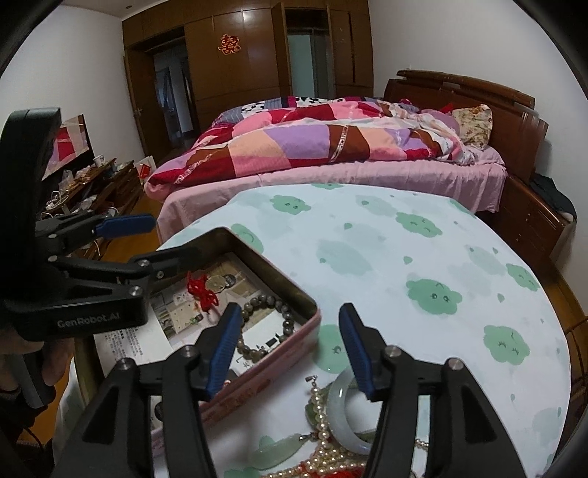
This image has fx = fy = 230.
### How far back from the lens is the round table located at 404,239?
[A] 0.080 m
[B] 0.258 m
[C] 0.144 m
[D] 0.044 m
[B] 0.258 m

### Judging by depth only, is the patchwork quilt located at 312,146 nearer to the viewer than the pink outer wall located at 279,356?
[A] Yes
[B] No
[B] No

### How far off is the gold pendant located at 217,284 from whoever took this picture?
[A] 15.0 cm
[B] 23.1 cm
[B] 23.1 cm

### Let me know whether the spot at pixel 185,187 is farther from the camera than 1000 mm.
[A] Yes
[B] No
[B] No

